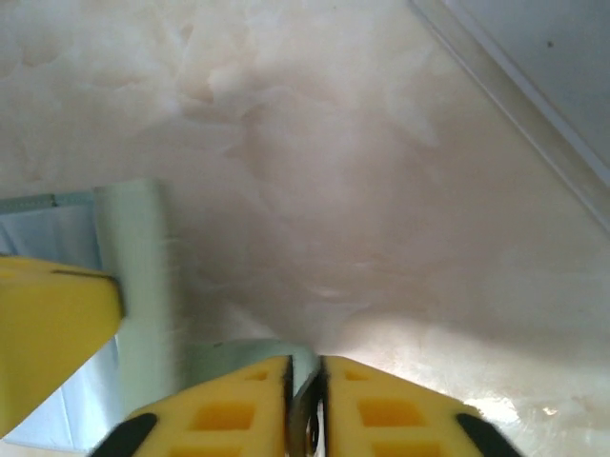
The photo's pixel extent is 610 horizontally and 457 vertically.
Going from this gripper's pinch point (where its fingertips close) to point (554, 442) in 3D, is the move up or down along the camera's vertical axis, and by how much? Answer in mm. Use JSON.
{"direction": "down", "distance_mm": 22}

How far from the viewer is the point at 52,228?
5.35 inches

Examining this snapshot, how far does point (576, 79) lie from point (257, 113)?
0.08m

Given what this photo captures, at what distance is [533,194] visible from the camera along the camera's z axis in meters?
0.09

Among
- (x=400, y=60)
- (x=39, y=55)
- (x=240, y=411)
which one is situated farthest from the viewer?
(x=39, y=55)

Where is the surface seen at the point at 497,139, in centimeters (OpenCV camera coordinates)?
(4.8, -2.4, 9.4)

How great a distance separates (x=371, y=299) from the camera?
112mm

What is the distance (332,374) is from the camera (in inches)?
3.09

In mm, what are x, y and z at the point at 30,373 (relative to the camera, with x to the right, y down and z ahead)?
(-61, 31, 82)

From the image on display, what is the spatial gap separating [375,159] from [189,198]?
0.06 metres

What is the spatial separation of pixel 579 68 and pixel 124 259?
0.13m

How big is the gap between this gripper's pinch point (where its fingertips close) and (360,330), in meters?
0.03

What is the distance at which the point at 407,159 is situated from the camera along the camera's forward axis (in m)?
0.10

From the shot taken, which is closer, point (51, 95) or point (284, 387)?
point (284, 387)

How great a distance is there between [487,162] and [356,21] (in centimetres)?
5.1

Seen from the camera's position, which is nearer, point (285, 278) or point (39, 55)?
point (285, 278)

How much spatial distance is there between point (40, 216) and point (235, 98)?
0.09 metres

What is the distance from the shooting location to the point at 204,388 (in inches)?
2.87

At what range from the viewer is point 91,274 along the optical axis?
4.28 inches

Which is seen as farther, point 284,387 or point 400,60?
point 400,60

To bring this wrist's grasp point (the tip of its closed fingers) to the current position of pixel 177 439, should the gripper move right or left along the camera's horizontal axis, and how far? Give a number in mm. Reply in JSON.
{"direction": "left", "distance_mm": 20}

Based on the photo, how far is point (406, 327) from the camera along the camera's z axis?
0.11 m

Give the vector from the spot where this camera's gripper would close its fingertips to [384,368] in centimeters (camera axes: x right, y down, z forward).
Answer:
(2.4, 0.6, 2.0)

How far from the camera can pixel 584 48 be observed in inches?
3.21

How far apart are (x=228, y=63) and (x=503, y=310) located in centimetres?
10.8

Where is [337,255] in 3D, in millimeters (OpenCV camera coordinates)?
(10, 7, 113)

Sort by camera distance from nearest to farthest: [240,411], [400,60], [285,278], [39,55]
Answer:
[240,411] < [400,60] < [285,278] < [39,55]
